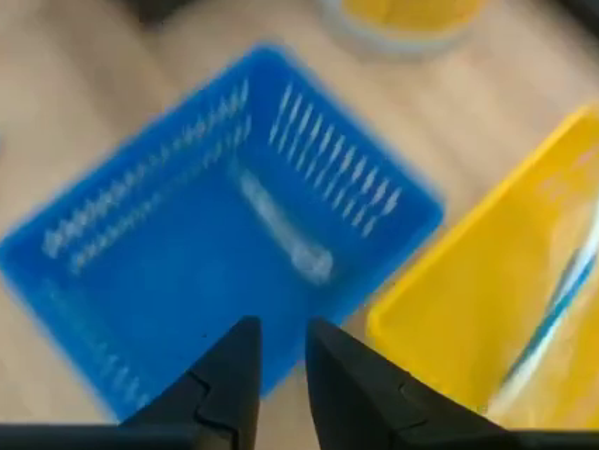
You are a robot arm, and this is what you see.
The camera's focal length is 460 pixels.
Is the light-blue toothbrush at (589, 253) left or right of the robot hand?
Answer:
right
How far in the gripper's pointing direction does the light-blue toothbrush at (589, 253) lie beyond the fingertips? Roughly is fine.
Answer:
3 in
